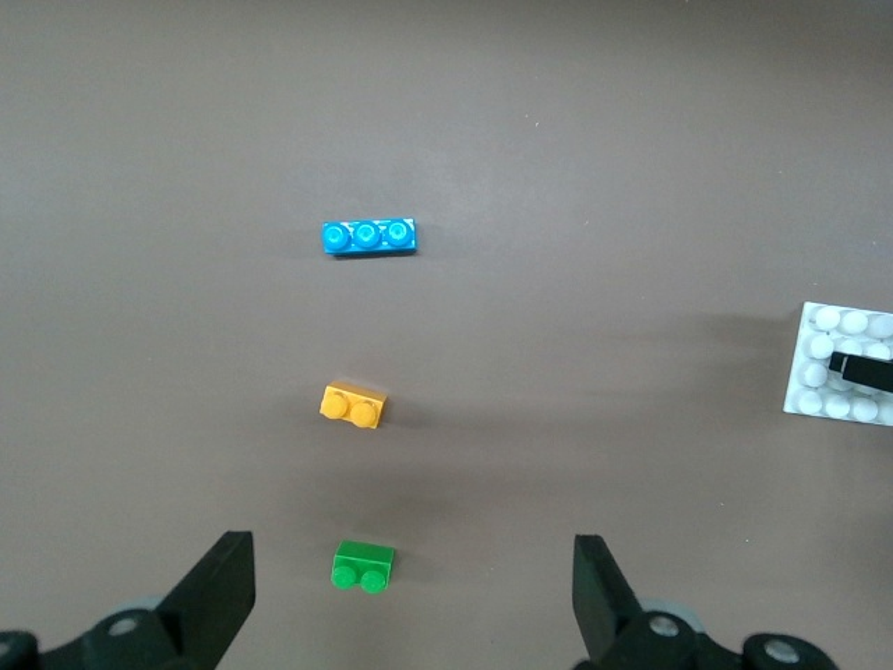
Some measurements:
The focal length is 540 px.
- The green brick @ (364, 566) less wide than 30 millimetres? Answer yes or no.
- No.
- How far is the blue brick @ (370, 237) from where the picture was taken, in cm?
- Estimated at 54.3 centimetres.
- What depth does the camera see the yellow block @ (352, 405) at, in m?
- Maybe 0.566 metres.
